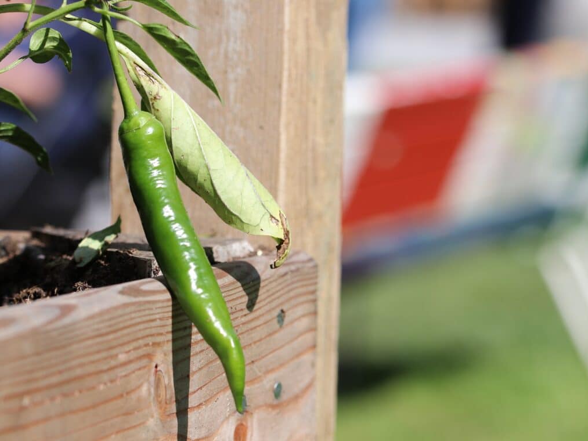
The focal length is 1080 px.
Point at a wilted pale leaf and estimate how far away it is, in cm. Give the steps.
Location: (213, 166)
Edge pixels: (130, 65), (287, 254)
Apparent size = √((287 - 130)² + (254 - 65)²) = 246 px
Actual size ≈ 9.3 cm
Distance from the camera = focal length · actual size / apparent size = 1080 · 9.3 / 246 = 40.8 cm
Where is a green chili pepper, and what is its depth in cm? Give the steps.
Location: (172, 229)
Edge pixels: (103, 14), (241, 411)
Apparent size = √((241 - 103)² + (411 - 14)²) = 420 px
Actual size ≈ 15.0 cm
Distance from the camera = focal length · actual size / apparent size = 1080 · 15.0 / 420 = 38.6 cm
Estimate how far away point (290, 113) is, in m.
0.541
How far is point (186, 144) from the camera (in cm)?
40.7
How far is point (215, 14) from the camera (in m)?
0.546
